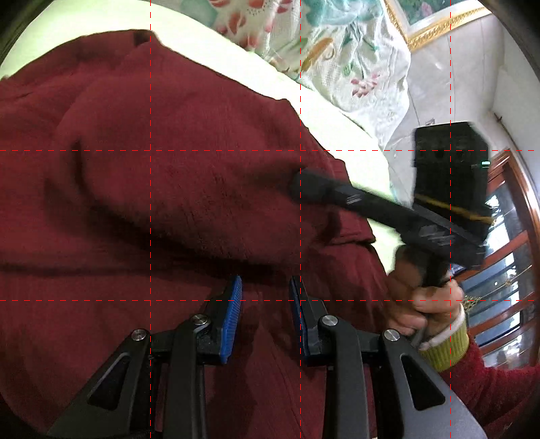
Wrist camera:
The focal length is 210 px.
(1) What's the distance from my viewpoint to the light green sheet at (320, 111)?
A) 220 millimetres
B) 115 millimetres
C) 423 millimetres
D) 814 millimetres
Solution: C
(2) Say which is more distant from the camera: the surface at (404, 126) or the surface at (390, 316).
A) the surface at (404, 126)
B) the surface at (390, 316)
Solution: A
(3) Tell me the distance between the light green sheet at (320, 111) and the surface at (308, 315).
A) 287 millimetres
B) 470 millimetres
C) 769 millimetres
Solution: B
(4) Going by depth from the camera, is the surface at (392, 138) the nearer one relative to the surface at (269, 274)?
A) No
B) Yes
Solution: A
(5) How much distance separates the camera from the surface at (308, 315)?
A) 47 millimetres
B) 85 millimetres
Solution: B
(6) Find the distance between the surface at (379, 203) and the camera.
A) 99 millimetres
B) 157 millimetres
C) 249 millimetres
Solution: A
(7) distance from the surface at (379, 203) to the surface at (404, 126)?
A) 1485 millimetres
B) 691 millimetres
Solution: A
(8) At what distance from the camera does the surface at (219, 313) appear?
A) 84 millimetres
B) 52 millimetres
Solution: A
